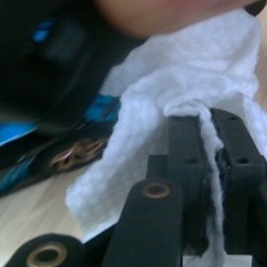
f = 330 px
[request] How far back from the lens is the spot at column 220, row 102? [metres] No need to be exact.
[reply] Roughly 0.08 metres.
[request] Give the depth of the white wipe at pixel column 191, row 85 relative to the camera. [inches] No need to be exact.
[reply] The depth is 3 inches.
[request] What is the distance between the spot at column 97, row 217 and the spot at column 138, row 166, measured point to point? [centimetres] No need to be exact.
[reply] That's roughly 2 centimetres.
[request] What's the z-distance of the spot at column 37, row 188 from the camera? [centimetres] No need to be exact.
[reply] 11 centimetres or so.
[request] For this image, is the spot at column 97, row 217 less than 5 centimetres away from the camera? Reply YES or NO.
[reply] NO
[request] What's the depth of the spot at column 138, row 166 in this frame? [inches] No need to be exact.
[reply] 4 inches.
